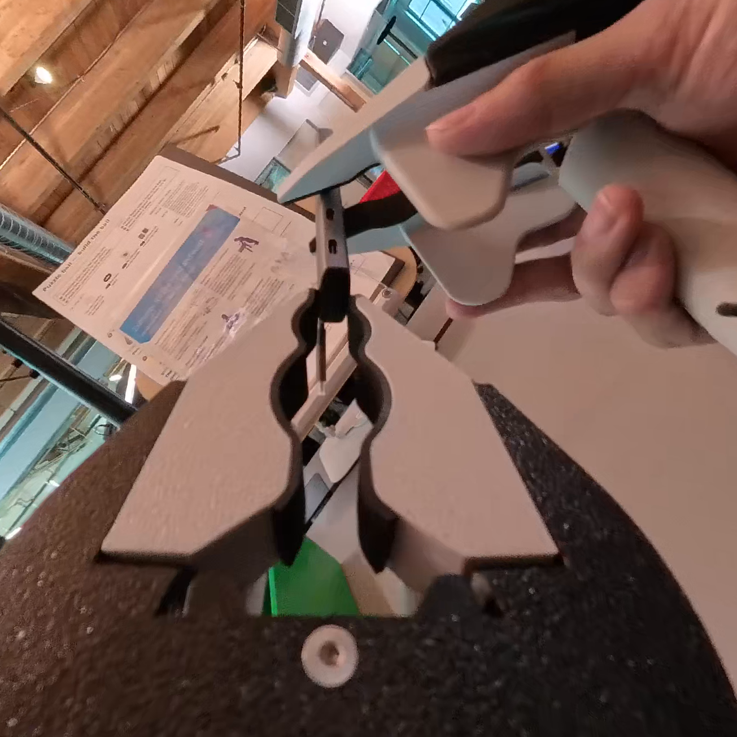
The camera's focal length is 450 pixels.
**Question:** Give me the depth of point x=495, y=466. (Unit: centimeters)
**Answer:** Maybe 8.1 cm.

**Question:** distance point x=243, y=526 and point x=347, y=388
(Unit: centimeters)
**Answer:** That's roughly 90.5 cm.

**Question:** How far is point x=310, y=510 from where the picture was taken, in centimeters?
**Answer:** I'd say 60.9 cm.

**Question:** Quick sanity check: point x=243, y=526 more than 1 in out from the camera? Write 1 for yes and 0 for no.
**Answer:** 1

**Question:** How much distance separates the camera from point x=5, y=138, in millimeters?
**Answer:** Its depth is about 3462 mm.

